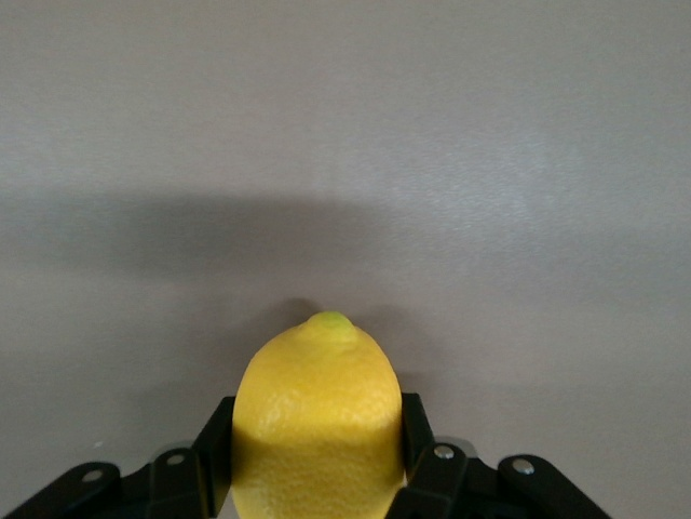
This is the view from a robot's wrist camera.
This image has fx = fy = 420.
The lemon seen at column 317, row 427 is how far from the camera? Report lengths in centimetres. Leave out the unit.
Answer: 12.5
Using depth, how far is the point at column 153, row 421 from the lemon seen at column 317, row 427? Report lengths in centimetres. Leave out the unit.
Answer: 8.9
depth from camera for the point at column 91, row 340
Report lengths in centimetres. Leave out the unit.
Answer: 17.0
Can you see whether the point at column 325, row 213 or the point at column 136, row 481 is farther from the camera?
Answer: point at column 325, row 213
